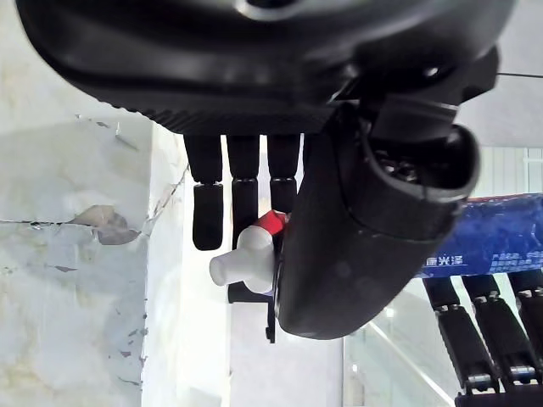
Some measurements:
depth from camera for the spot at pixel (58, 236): I'd estimate 19.4 cm.
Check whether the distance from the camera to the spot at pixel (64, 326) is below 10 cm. no
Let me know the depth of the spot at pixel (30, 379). Approximately 18.9 cm.
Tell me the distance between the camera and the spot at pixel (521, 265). Maybe 9.9 cm.
